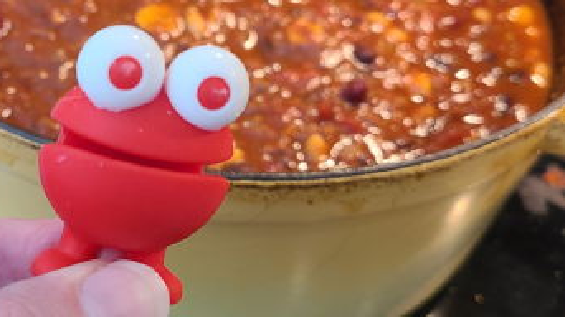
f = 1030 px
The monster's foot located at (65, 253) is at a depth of 20.5 centimeters.
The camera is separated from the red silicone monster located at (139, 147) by 17.5 centimeters.
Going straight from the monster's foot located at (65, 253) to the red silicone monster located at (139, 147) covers 4.1 centimeters.
